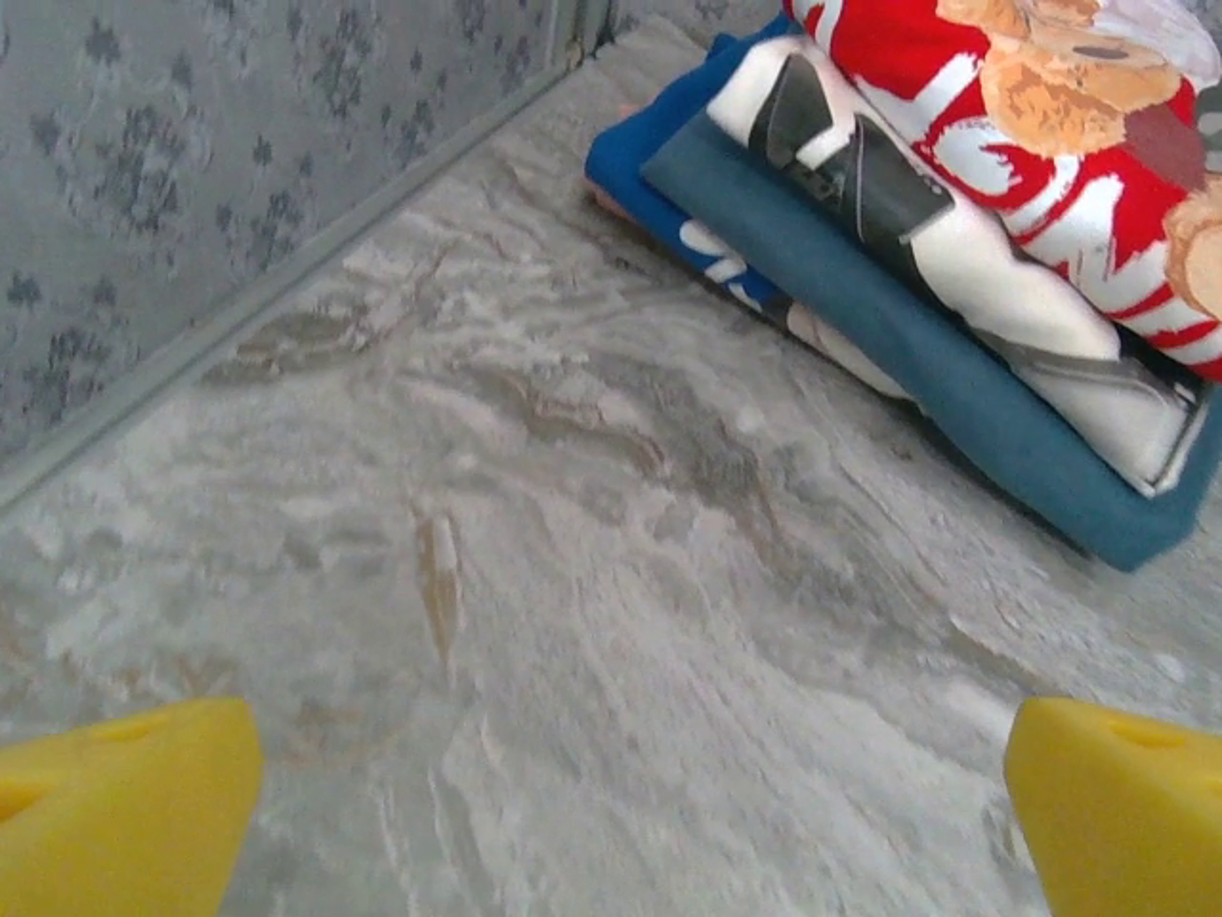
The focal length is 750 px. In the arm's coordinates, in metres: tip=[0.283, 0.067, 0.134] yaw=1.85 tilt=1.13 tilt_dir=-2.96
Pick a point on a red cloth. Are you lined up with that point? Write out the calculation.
Red cloth: at (1089, 214)
Spot straight below the gripper: (529, 898)
Offset right in the picture: about 0.153 m
Offset up in the picture: about 0.181 m
Picture right, in the arm's axes = (cos(yaw), sin(yaw)) = (cos(1.85), sin(1.85)) = (-0.276, 0.961)
Picture up, in the arm's axes = (-sin(yaw), cos(yaw)) = (-0.961, -0.276)
Move = offset right * picture right + offset up * picture up = 0.153 * (-0.276, 0.961) + 0.181 * (-0.961, -0.276) = (-0.216, 0.097) m
Goal = tip + move = (0.283, 0.067) + (-0.216, 0.097) = (0.067, 0.164) m
Length of the move = sqrt((-0.216)^2 + 0.097^2) = 0.237 m
Lined up (within 0.02 m)? 0.237 >= 0.02, so no
